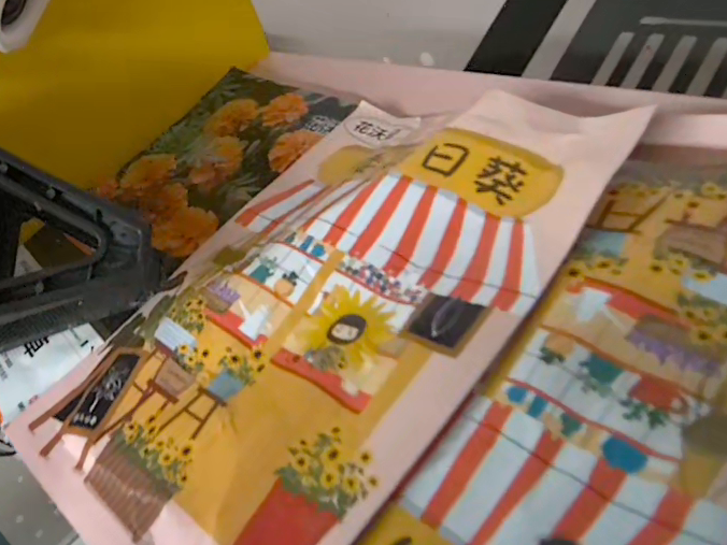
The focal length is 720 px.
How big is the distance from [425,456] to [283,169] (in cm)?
13.7

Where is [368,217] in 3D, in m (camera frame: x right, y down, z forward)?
(0.000, -0.016, 0.220)

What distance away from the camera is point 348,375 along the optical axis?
0.629 feet

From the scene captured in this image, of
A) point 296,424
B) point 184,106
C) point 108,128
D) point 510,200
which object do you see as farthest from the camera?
point 184,106

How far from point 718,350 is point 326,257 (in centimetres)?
9.2

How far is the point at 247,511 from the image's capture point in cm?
17.2

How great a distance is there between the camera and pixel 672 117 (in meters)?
0.234

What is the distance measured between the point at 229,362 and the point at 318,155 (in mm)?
95

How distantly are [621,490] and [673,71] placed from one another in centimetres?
25.5

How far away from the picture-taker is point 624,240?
0.201m

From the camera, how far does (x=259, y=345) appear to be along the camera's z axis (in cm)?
20.7

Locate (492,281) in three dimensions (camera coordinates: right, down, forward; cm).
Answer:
(2.9, 0.1, 19.9)

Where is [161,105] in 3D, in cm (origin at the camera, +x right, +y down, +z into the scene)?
(-9.6, -7.5, 33.3)

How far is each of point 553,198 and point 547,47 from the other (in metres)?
0.207

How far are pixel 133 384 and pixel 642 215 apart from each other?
141 mm

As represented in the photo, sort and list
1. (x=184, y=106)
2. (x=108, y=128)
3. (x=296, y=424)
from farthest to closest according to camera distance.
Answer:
(x=184, y=106)
(x=108, y=128)
(x=296, y=424)

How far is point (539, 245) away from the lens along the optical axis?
203 millimetres

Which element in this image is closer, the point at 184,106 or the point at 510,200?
the point at 510,200

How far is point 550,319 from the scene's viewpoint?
18.9 centimetres

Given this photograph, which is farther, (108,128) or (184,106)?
(184,106)

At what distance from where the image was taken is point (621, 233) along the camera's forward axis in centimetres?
20.3

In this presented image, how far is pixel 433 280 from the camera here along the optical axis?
0.205 m
